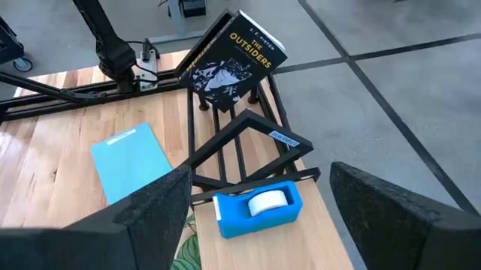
Input: Suppose the black book were placed in the blue tape dispenser's spot. Would it appear larger in the camera image than it does now?
Output: yes
Input: With only the camera's flash as light, would the blue tape dispenser receive more flash light than the black book?
Output: yes
